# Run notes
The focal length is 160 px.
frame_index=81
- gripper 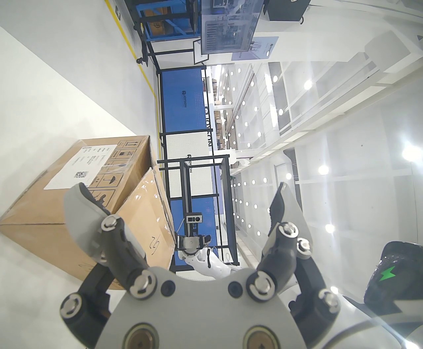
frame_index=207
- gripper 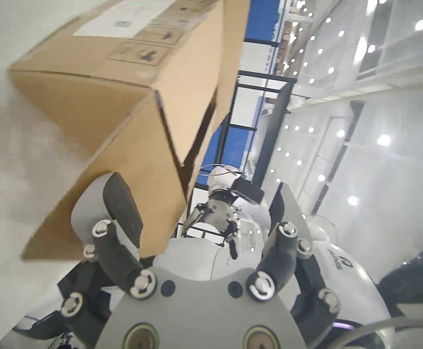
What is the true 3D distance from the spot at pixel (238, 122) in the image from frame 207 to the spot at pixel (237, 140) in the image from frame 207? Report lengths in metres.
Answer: 0.34 m.
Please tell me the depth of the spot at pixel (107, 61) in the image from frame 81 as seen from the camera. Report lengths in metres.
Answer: 1.52 m.
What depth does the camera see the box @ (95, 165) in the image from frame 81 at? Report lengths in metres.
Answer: 0.27 m.
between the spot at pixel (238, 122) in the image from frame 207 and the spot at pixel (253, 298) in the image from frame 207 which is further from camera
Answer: The spot at pixel (238, 122) in the image from frame 207.
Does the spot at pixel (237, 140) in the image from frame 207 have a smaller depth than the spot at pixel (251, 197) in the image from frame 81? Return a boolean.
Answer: True
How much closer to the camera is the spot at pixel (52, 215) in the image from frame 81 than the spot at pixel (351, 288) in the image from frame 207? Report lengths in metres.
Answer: 0.13 m.
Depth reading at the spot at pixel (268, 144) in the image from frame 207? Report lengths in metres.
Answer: 1.09 m.
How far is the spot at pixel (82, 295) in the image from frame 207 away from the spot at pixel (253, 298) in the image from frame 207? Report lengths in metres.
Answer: 0.07 m.
